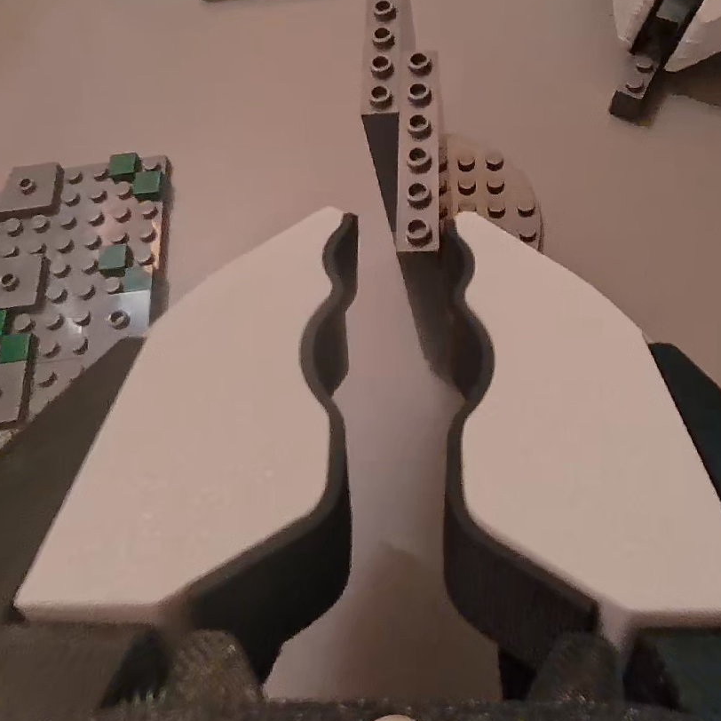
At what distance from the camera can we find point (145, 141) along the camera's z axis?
22.5cm

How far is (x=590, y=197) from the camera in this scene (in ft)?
0.637

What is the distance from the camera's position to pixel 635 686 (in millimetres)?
66

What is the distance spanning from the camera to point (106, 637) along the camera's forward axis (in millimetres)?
65

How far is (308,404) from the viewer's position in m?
0.085

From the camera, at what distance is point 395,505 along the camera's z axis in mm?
175

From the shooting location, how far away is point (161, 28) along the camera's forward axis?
24.1 cm
